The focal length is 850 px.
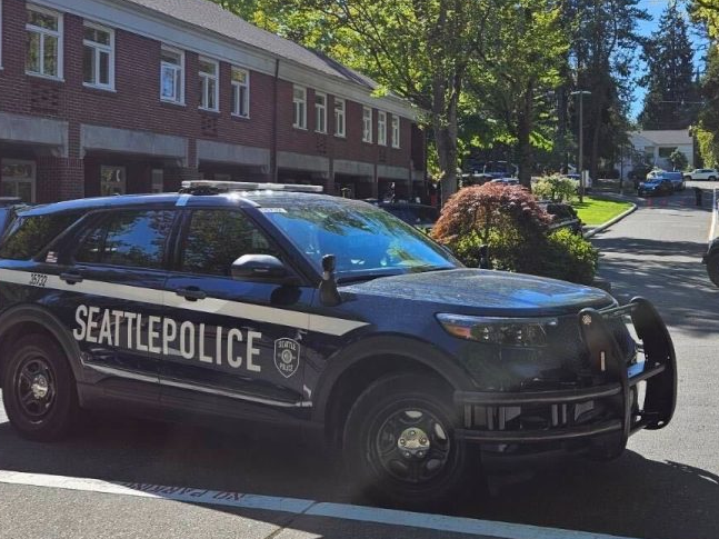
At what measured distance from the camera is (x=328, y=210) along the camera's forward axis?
581 centimetres

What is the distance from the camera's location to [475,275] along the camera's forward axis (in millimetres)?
5411

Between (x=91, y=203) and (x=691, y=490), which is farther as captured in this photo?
(x=91, y=203)

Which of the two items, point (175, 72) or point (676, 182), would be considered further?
point (676, 182)

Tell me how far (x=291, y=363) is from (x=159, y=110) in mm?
20407

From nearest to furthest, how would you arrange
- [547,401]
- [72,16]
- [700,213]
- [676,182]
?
1. [547,401]
2. [72,16]
3. [700,213]
4. [676,182]

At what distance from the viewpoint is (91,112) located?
2146cm

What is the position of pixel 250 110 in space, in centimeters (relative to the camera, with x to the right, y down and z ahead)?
(-365, -542, 2906)

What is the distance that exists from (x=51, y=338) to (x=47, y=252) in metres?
0.63

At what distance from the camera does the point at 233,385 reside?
520 cm

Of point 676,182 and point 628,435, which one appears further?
point 676,182

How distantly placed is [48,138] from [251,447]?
51.6ft

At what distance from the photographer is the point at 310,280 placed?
4.97 m

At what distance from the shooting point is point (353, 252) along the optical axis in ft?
17.7

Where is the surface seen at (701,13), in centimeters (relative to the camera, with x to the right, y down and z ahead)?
(1199, -896, 2806)

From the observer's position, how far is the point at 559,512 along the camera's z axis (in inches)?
180

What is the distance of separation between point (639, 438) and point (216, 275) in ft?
10.3

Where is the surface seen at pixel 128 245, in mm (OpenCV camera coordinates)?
(-1551, -179, 5984)

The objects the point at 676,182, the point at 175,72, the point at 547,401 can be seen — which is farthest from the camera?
the point at 676,182

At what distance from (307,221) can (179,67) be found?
68.4ft

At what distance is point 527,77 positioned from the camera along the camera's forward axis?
36783mm

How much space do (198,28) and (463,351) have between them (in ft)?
74.2

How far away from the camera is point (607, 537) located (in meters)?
4.19
